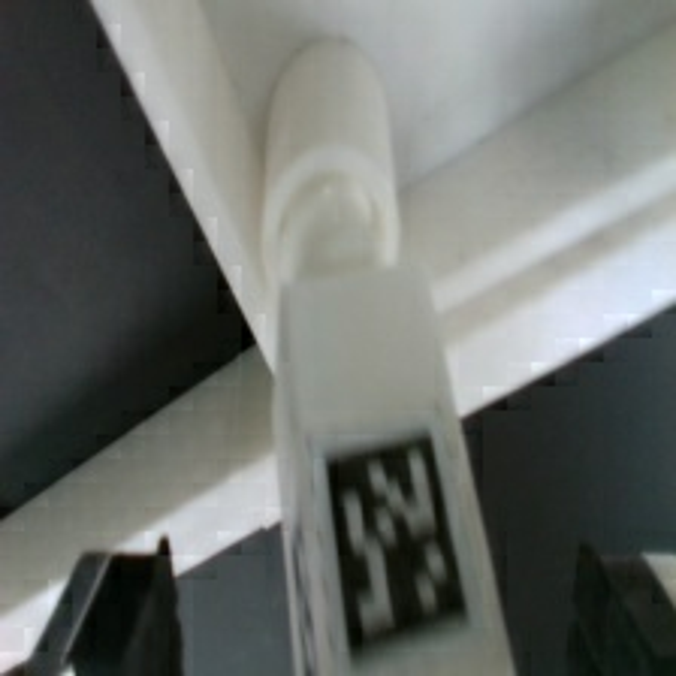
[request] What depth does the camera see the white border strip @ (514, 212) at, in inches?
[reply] That's 5.0 inches.
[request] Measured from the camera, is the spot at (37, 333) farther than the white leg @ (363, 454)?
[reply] yes
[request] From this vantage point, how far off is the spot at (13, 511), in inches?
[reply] The depth is 8.2 inches.
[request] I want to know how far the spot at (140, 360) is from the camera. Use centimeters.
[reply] Roughly 17.2 centimeters.
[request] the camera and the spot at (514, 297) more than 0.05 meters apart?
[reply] yes
